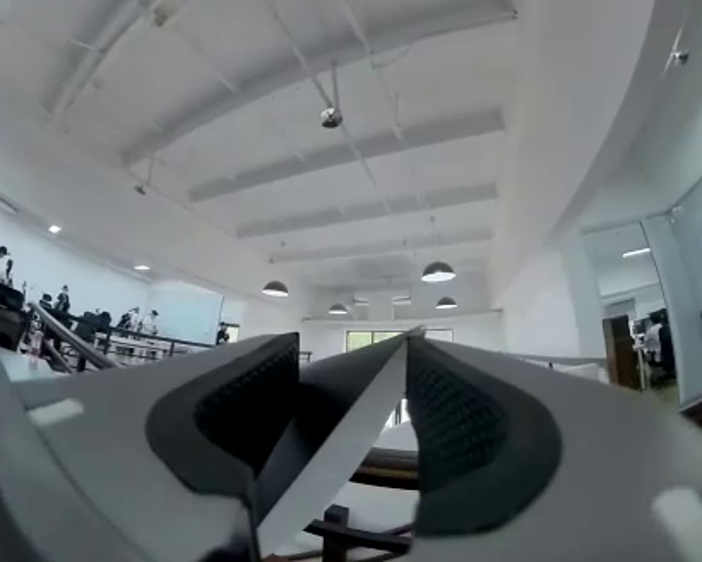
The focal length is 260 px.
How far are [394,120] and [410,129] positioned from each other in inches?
13.40

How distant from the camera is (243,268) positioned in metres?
6.66

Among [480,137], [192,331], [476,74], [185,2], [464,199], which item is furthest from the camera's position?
[192,331]

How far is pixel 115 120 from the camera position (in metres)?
2.76

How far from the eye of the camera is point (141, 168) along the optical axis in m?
3.83

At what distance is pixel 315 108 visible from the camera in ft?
10.36

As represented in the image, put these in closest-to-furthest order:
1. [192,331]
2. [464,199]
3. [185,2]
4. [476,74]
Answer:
[185,2], [476,74], [464,199], [192,331]

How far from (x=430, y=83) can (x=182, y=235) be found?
6.02 meters

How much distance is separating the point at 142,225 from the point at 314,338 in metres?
4.91

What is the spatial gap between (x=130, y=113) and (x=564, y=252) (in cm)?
665.2

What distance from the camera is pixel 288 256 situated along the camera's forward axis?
22.040 ft

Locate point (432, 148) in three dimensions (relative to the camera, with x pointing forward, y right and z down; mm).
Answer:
(3750, 1368, -2133)

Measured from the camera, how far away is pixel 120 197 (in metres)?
4.14

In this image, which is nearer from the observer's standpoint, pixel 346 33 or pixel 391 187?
pixel 346 33

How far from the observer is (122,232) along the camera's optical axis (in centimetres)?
441.2

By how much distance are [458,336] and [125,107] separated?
794.8cm

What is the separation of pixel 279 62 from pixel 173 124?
2111 mm

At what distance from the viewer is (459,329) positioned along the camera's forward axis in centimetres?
612.9

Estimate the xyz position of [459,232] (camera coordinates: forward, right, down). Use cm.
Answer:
(578.7, 258.4, -107.6)

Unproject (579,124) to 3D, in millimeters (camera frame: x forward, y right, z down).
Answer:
(1523, 2025, -1222)

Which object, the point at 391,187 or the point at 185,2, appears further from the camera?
the point at 391,187

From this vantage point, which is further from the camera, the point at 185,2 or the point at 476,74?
the point at 476,74

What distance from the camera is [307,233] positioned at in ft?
19.59
